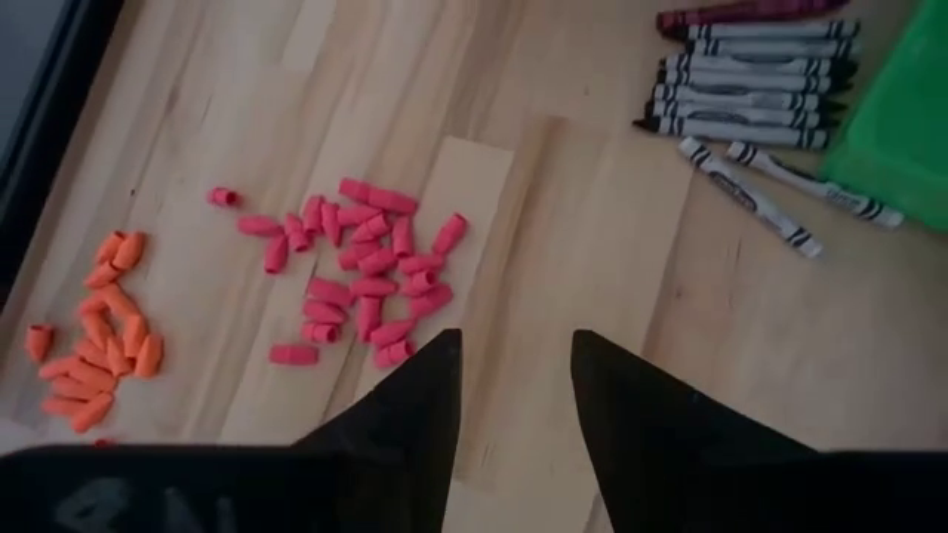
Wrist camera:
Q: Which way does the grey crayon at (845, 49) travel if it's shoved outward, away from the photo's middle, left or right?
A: right
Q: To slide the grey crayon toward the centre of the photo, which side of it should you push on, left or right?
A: right
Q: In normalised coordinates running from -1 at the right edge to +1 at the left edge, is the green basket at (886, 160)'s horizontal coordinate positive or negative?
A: negative
